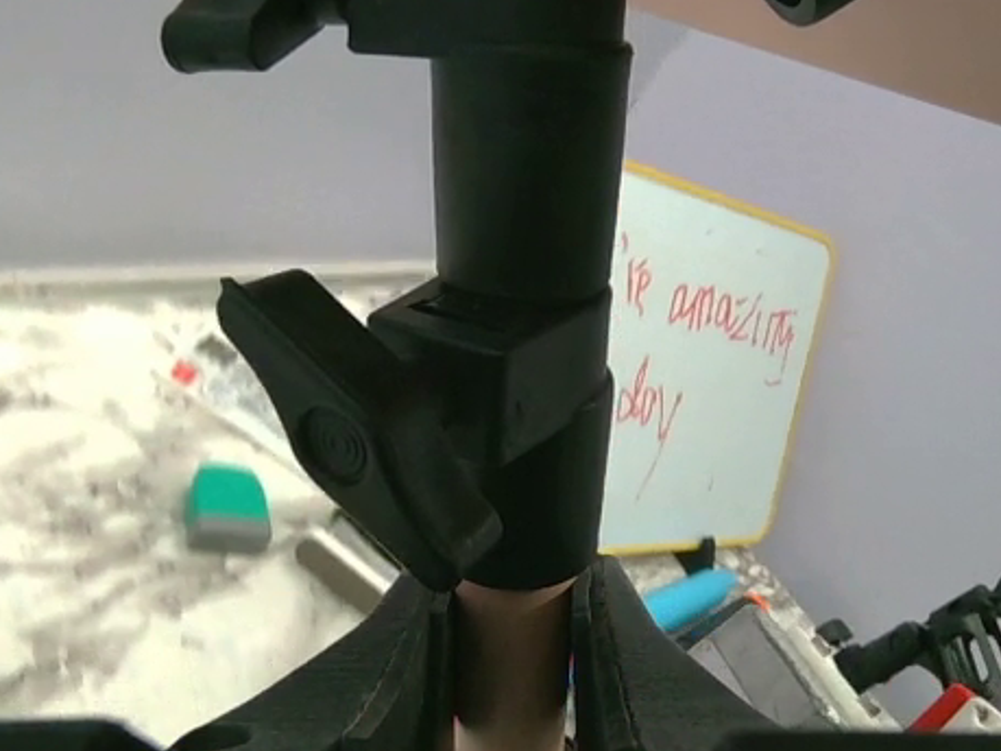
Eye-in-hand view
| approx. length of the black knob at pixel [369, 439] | 3.7 cm |
